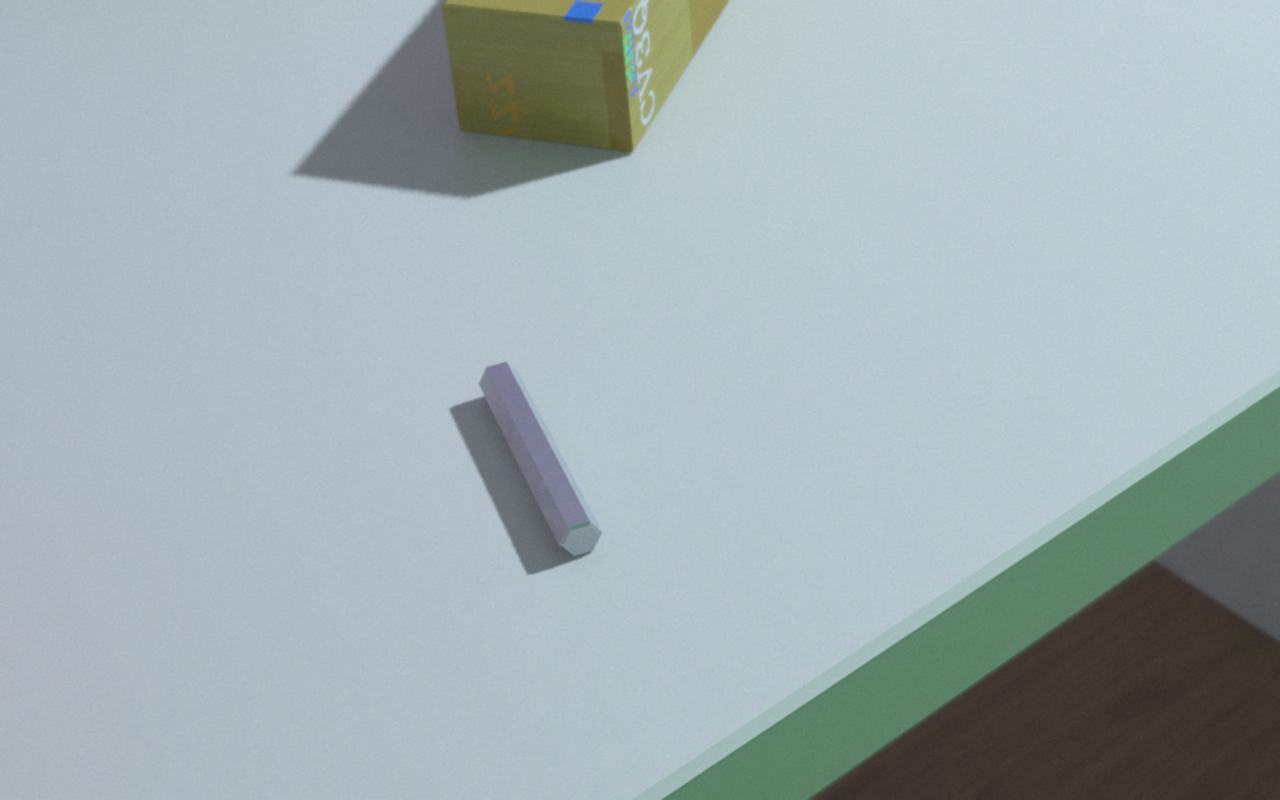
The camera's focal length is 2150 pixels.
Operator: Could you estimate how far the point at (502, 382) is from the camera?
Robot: 45.3 centimeters
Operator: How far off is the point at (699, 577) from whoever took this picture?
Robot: 41.4 centimeters
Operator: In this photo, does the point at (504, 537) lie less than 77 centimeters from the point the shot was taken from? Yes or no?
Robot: Yes
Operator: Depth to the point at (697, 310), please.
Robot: 48.1 centimeters
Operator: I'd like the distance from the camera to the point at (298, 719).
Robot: 39.3 centimeters
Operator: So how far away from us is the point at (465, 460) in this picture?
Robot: 44.7 centimeters
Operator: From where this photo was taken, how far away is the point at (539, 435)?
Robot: 43.9 centimeters
